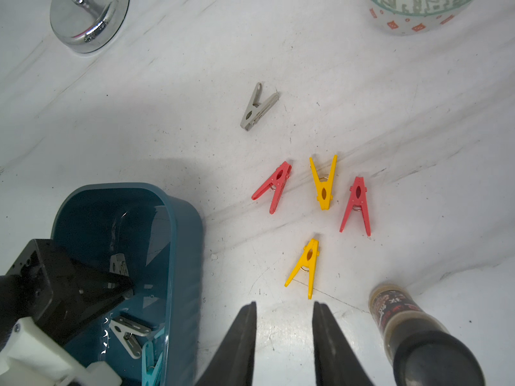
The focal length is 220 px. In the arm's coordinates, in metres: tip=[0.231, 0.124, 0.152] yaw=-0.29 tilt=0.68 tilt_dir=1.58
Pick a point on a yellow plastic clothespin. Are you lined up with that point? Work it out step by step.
Yellow plastic clothespin: pixel (306, 264)
Spot straight below the gripper: (318, 269)
Offset right in the picture ~ -0.010 m
Offset up in the picture ~ 0.006 m
Picture right, in the arm's axes = (cos(yaw), sin(yaw)) = (cos(-0.29), sin(-0.29)) = (0.958, -0.286)
Picture up, in the arm's axes = (-sin(yaw), cos(yaw)) = (0.286, 0.958)
Move = offset right * picture right + offset up * picture up = -0.010 * (0.958, -0.286) + 0.006 * (0.286, 0.958) = (-0.008, 0.009) m
New position = tip + move = (0.231, 0.124) + (-0.008, 0.009) = (0.223, 0.133) m
Distance to move = sqrt((-0.008)**2 + 0.009**2) = 0.012 m
Lined up (within 0.02 m)? 0.012 < 0.02, so yes
